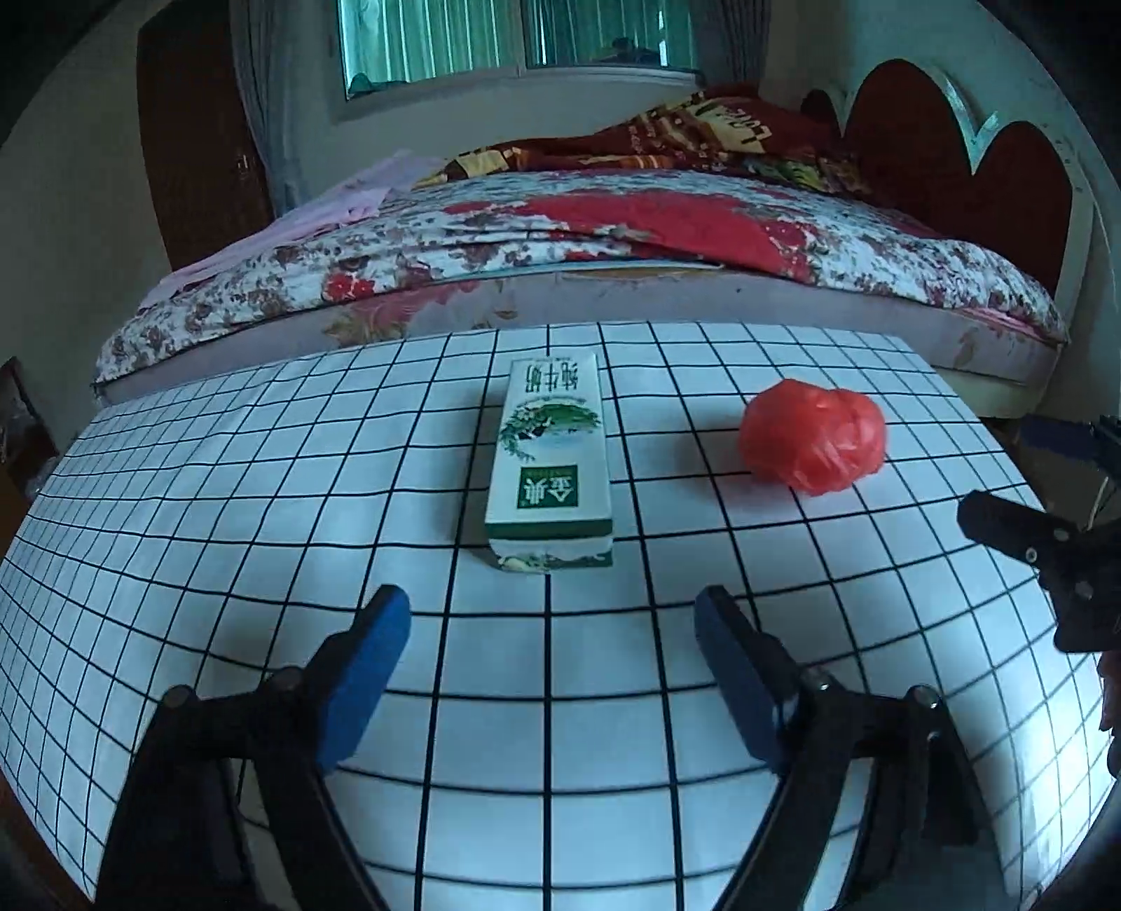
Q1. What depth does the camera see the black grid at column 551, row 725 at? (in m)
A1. 0.142 m or so.

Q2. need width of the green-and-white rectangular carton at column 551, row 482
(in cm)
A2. Somewhere near 5.0 cm.

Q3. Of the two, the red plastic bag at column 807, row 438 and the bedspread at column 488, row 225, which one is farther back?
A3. the bedspread

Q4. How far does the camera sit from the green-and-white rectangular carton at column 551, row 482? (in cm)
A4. 18.2 cm.

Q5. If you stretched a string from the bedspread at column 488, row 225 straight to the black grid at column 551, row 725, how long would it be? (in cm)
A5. Estimated: 42.7 cm.

